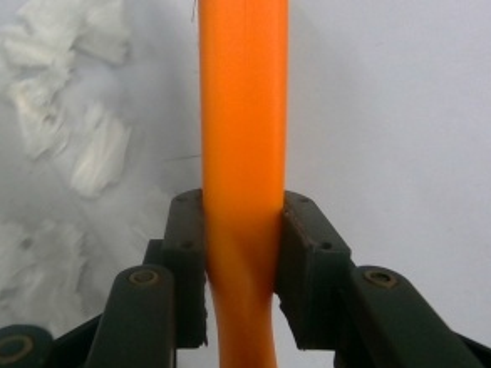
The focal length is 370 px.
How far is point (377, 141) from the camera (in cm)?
21.3
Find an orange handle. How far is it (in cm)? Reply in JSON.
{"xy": [243, 24], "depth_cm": 8.2}
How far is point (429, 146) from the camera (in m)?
0.217
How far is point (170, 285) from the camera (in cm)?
7.0
